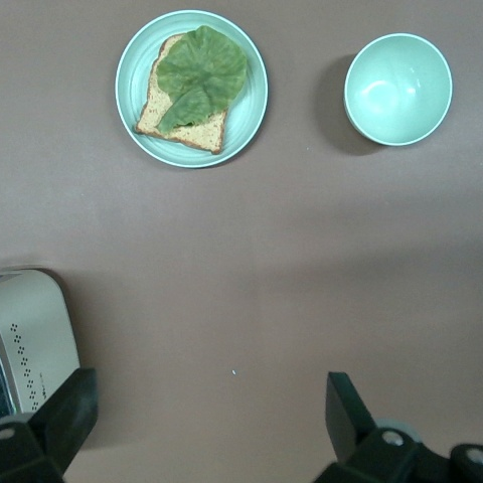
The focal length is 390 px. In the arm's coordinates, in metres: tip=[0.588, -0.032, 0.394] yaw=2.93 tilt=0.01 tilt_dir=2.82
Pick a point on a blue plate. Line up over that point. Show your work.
Blue plate: at (248, 110)
Where the gripper would land: (227, 264)
Gap right in the image ≈ 0.034 m
Gap up in the image ≈ 0.212 m
Image right, in the arm's axes = (cos(yaw), sin(yaw)) = (cos(2.93), sin(2.93)) = (-0.978, 0.210)
Image up, in the arm's axes = (-sin(yaw), cos(yaw)) = (-0.210, -0.978)
Move = gap right · image right + gap up · image up = 0.034 · (-0.978, 0.210) + 0.212 · (-0.210, -0.978) = (-0.078, -0.200) m
New position = tip + move = (0.588, -0.032) + (-0.078, -0.200) = (0.510, -0.232) m
Length of the move = √((-0.078)² + (-0.200)²) = 0.215 m
Lined up already (within 0.02 m)? 0.215 ≥ 0.02, so no
